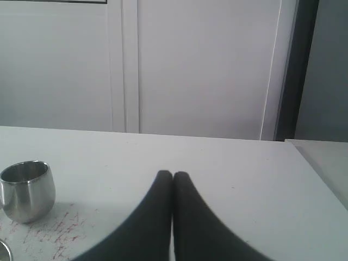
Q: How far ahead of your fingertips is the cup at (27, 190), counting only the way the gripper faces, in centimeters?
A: approximately 23.0 cm
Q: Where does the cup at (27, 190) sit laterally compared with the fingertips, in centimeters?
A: left 20.7 cm
